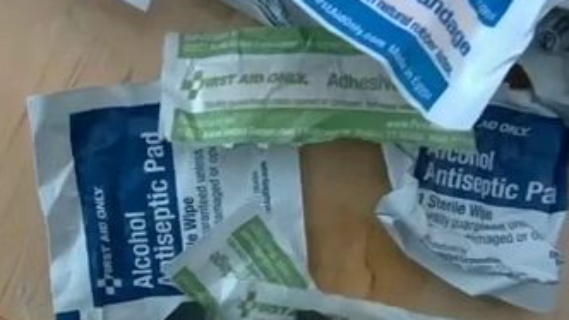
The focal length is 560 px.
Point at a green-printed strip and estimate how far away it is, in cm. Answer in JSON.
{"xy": [230, 127], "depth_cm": 10.2}
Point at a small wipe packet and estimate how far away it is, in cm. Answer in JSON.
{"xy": [136, 190], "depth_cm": 10.7}
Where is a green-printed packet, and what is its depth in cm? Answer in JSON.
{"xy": [261, 84], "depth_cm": 10.1}
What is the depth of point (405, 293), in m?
0.116
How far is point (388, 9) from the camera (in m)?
0.085
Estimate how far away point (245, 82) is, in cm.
10.1
